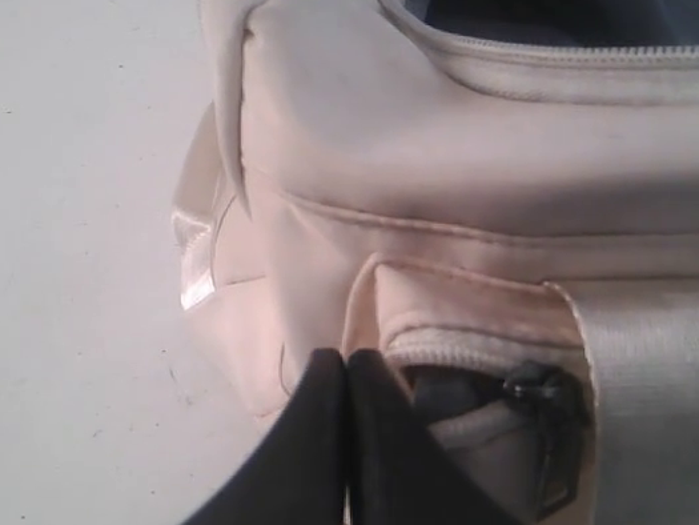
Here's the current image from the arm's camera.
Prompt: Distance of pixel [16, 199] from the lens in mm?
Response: Approximately 333 millimeters.

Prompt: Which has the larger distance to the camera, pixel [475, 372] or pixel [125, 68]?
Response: Pixel [125, 68].

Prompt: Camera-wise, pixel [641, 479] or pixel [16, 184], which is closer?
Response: Pixel [641, 479].

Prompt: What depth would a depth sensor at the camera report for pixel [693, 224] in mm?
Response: Approximately 110 millimeters.

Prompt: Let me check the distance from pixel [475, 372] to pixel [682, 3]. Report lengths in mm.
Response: Approximately 292 millimeters.

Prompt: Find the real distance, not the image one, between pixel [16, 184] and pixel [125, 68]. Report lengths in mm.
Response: Approximately 130 millimeters.

